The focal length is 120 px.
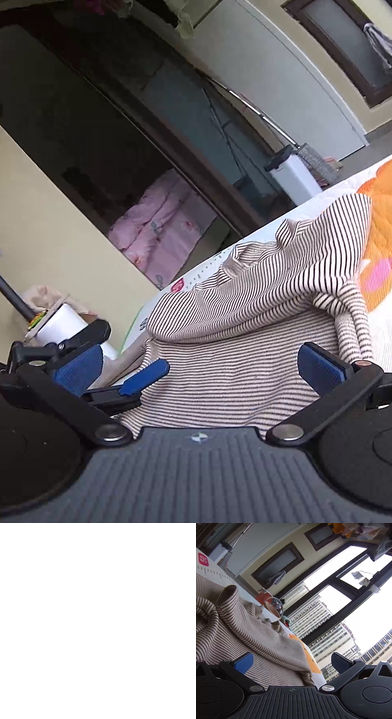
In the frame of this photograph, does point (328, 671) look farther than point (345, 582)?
No

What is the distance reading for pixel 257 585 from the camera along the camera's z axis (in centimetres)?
221.1

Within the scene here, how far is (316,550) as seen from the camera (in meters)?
2.119

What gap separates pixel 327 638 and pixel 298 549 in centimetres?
174.0

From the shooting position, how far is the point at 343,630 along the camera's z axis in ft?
3.931

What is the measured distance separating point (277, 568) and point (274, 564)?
0.078 meters

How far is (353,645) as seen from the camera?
3.478ft

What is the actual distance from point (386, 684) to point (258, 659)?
0.634 feet

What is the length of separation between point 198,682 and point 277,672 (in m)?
0.182

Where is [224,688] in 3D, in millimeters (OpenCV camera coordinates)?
(-40, 39, 53)

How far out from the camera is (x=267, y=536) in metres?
1.704

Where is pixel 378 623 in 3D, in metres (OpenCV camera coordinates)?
(0.841, 0.017, 1.013)

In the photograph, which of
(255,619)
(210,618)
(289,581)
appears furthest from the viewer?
(289,581)

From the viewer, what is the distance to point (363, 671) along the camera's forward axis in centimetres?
8.2

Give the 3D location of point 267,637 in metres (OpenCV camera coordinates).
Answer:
(-0.063, 0.039, 0.287)

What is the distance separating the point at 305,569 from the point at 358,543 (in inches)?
52.26

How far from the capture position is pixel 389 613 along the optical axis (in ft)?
3.174

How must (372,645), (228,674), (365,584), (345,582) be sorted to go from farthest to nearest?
(345,582) → (365,584) → (372,645) → (228,674)

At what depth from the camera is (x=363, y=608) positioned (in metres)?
1.182

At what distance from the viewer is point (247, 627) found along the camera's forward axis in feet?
0.740

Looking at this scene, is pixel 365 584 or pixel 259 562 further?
pixel 259 562

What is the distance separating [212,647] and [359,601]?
53.14 inches

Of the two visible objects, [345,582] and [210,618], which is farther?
[345,582]
